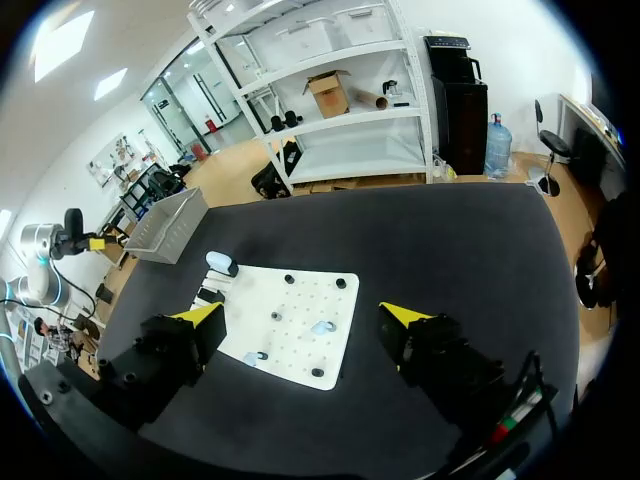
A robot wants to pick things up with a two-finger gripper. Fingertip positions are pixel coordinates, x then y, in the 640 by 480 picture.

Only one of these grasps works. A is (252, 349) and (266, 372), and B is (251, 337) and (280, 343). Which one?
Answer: A

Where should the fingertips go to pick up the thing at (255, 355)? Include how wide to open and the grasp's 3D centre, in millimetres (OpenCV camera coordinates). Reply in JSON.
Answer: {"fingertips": [[250, 379], [267, 338]], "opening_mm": 65, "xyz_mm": [-65, 168, 240]}

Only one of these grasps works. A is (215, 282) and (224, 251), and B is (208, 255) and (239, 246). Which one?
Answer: A

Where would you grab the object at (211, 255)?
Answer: [[225, 282], [226, 253]]

